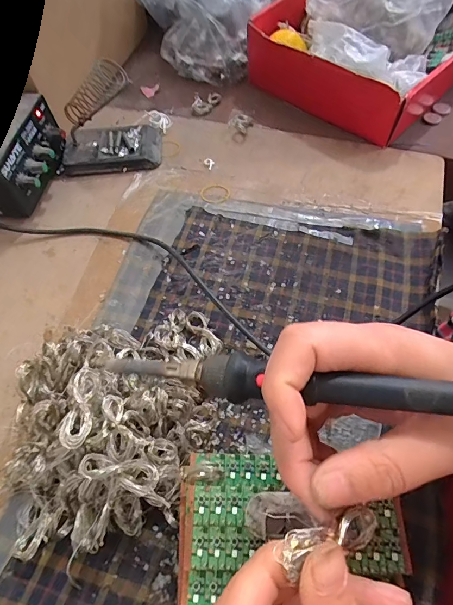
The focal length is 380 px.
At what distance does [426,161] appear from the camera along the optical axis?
1.379ft

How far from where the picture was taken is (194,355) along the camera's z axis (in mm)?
312

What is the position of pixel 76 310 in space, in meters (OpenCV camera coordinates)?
(-0.137, 0.007, 0.349)

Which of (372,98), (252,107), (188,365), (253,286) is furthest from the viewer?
(252,107)

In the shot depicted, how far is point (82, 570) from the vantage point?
247 millimetres

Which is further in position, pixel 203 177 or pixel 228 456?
pixel 203 177

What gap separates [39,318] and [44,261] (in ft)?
0.21

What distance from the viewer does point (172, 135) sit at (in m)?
0.46

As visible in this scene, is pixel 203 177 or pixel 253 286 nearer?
pixel 253 286

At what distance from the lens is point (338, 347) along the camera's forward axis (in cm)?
15.5

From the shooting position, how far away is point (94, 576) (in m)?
0.25

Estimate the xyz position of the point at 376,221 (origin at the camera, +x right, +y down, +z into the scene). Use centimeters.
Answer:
(14.9, -8.0, 37.9)

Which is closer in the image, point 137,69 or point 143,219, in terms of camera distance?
point 143,219

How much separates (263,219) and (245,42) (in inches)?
10.34

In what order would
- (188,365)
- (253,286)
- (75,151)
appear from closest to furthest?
(188,365) < (253,286) < (75,151)

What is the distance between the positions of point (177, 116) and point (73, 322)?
295mm

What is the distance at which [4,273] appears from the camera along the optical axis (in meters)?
0.38

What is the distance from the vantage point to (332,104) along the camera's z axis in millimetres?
431

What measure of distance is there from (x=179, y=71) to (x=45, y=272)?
342 mm

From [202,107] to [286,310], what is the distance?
0.31 metres

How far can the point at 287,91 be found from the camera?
466 mm

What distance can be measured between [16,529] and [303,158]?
0.43m

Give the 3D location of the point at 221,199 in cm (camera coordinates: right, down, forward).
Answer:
(-0.5, -10.8, 40.1)
